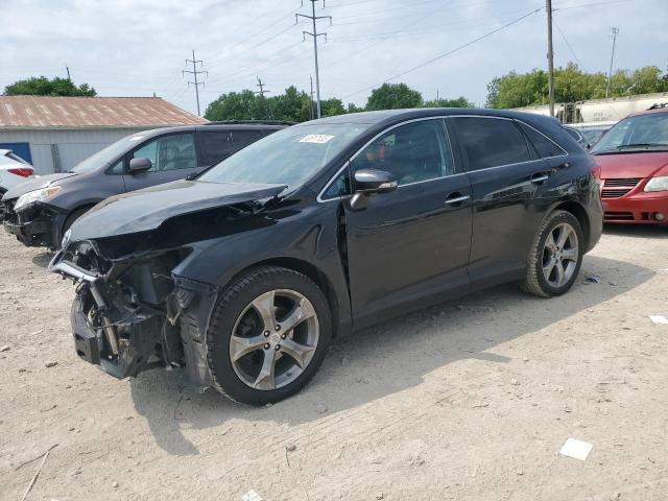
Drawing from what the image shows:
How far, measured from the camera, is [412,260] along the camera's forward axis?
3867 millimetres

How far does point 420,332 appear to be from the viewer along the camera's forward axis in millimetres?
4316

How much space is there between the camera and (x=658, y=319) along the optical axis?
438 centimetres

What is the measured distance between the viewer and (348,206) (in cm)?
355

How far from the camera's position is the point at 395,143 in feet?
13.0

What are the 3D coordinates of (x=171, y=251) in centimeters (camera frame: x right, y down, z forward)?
(-91, 0, 304)

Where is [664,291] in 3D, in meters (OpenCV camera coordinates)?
(3.11, 0.39, 5.10)

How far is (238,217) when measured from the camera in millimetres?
3207

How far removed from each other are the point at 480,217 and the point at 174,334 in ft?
8.18

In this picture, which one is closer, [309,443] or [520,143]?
[309,443]

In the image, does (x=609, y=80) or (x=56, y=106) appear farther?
(x=609, y=80)

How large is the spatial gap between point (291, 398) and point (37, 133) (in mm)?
26566

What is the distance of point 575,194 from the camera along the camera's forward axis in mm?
4996

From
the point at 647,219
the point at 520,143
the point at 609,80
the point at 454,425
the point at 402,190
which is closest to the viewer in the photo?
the point at 454,425

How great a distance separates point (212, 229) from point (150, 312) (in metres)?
0.58

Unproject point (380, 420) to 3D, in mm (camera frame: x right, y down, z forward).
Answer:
(261, 955, 3053)

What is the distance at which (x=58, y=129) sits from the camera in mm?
25672

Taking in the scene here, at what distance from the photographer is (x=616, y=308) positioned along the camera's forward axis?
4699mm

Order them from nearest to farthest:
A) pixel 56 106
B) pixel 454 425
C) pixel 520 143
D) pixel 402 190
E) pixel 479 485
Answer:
pixel 479 485 < pixel 454 425 < pixel 402 190 < pixel 520 143 < pixel 56 106

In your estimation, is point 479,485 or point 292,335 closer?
point 479,485

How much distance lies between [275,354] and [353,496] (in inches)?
40.4

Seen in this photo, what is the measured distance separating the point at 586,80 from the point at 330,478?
87910mm

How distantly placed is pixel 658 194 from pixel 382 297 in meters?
5.44
